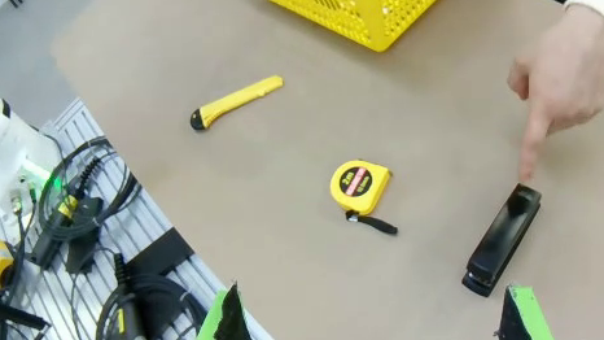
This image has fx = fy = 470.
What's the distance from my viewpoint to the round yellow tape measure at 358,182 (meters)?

0.53

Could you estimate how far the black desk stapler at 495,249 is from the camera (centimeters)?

44

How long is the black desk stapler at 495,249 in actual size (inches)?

5

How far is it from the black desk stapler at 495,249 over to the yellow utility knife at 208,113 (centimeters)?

43

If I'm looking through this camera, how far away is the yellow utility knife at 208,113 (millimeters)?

641

